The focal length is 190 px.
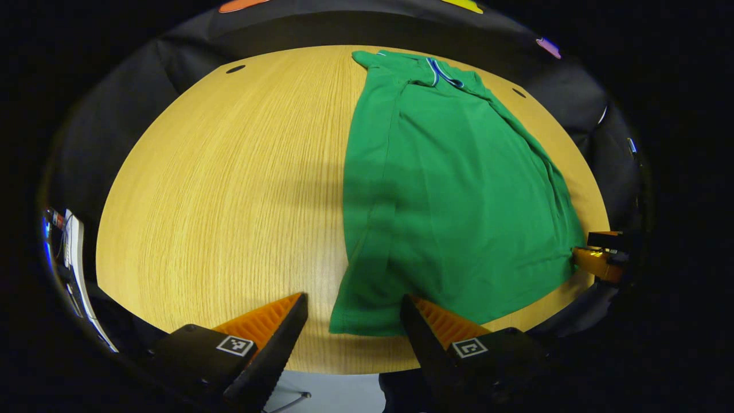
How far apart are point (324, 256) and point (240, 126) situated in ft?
0.893

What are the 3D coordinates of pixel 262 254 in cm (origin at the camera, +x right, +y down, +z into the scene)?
(-10.6, 5.3, 15.9)

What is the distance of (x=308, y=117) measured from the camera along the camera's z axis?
0.739ft

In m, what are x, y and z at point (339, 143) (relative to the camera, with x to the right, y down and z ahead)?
(-0.033, -0.090, 0.210)

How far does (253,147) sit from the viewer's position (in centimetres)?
20.3

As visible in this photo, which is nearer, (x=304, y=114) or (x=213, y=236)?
(x=213, y=236)

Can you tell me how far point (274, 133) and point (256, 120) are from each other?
65 millimetres

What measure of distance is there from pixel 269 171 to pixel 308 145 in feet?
0.199

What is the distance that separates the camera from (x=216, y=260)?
0.148 m

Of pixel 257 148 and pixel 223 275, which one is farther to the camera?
pixel 257 148

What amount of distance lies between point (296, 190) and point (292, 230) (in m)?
0.050

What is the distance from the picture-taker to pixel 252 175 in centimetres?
18.8

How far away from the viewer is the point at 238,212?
17.1cm

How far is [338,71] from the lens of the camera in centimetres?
29.3

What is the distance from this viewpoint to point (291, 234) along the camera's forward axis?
6.64 inches

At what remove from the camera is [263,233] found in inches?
6.54

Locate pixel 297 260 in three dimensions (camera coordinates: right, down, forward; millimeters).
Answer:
(-66, 57, 160)

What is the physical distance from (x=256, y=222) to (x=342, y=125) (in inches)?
6.94

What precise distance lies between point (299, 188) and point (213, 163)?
0.164 m

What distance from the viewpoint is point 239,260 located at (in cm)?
15.3

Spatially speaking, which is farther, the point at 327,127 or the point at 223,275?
the point at 327,127
